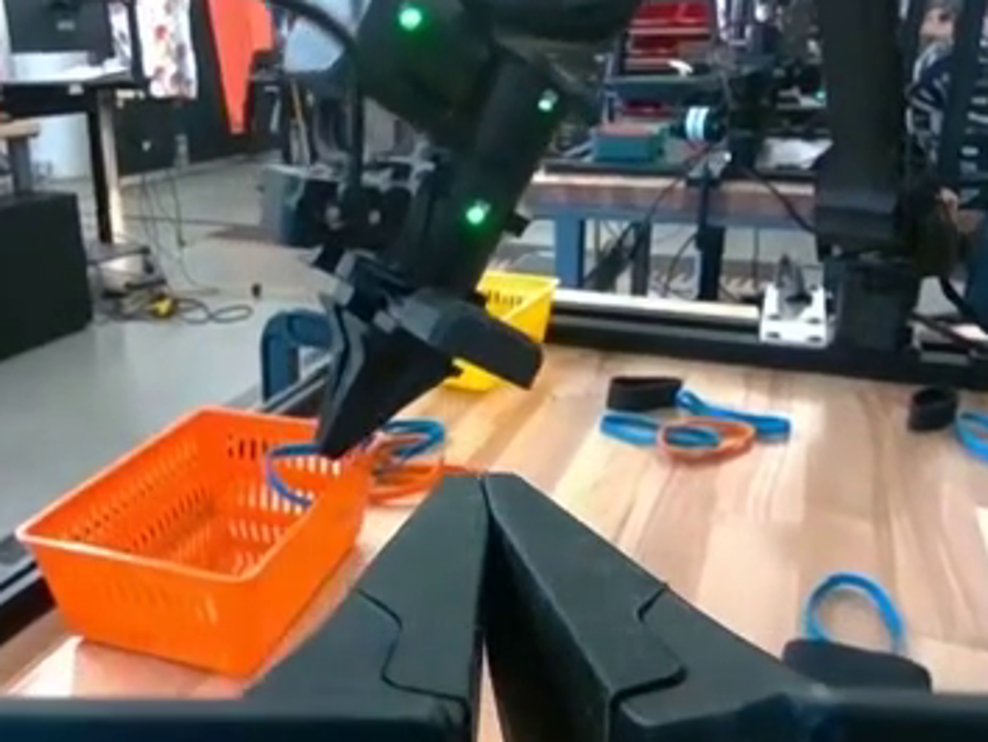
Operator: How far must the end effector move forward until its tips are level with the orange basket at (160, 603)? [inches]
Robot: 8.2
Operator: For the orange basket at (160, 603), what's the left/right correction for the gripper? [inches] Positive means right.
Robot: -4.3
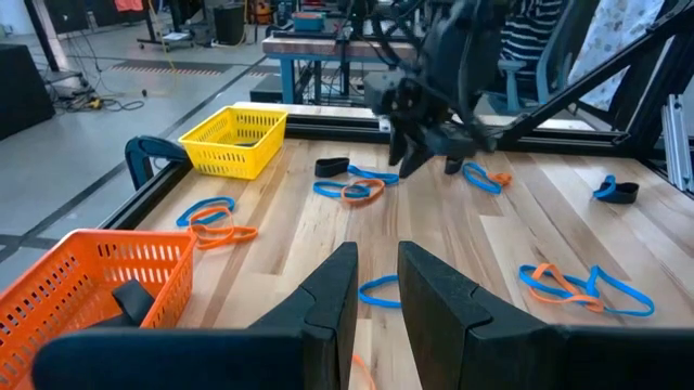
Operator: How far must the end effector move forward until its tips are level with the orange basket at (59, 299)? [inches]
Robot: 5.6
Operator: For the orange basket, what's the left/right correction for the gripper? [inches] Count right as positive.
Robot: -9.8
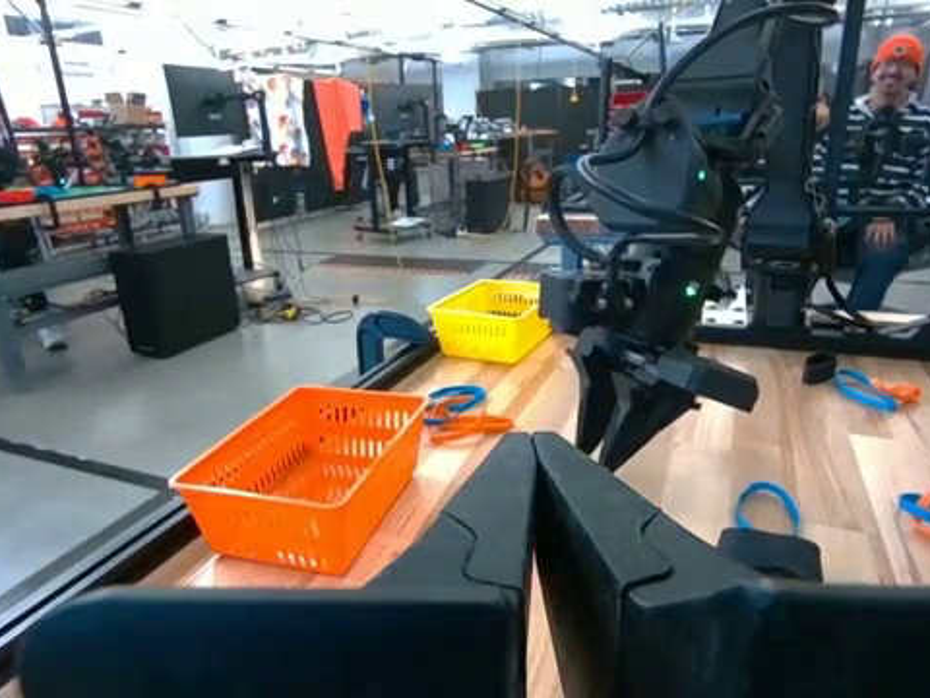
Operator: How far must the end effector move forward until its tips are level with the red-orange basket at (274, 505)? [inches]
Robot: 8.1
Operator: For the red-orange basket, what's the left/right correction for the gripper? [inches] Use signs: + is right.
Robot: -5.0
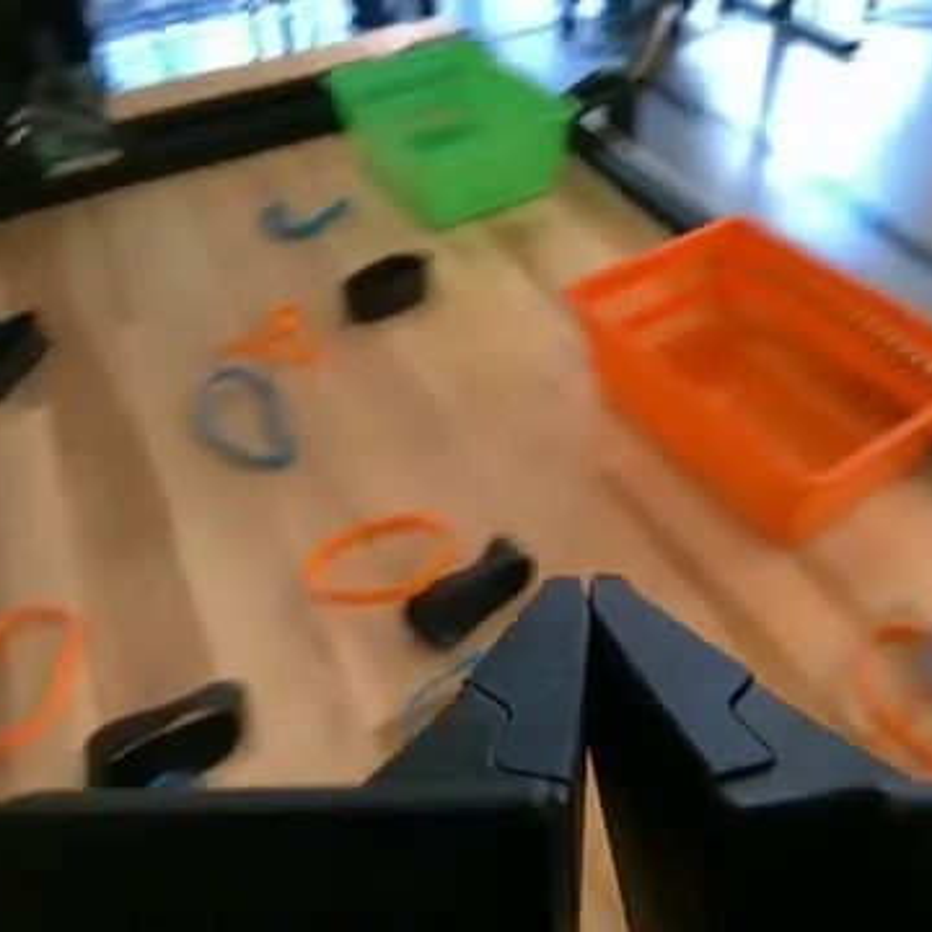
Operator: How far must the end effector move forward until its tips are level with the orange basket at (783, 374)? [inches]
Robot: 12.1
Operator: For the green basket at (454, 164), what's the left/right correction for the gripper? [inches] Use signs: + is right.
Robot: -1.8
